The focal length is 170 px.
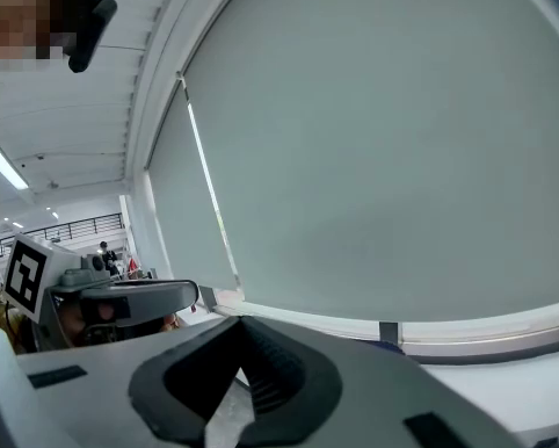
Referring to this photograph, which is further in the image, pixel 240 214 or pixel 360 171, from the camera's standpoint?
pixel 240 214

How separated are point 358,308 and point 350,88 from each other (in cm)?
72.1

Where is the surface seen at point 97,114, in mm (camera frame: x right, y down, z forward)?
(-1922, -1253, 1096)

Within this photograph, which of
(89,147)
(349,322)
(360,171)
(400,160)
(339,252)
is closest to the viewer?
(400,160)

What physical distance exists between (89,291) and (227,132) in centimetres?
94.3

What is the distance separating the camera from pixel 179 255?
1.721 meters

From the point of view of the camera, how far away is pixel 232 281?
108.8 centimetres

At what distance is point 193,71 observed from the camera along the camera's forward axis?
0.946m

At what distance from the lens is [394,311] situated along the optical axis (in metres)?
0.504

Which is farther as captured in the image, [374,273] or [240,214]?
[240,214]

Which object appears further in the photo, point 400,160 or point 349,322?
point 349,322

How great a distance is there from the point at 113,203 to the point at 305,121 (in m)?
7.084

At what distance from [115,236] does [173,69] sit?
6266 millimetres

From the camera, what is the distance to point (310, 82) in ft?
1.740

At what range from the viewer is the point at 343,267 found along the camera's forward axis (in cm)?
60.3

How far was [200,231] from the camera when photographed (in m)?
1.258

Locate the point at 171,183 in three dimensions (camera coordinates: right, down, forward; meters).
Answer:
(-1.068, -0.410, 1.506)

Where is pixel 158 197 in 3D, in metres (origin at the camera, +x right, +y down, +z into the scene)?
(-1.549, -0.348, 1.903)

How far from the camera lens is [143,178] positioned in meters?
2.061

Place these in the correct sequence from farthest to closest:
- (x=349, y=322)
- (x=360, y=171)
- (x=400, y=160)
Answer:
(x=349, y=322)
(x=360, y=171)
(x=400, y=160)

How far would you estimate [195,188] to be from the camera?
1180 mm

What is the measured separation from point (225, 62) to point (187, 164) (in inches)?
30.47

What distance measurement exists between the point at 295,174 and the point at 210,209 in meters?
0.682
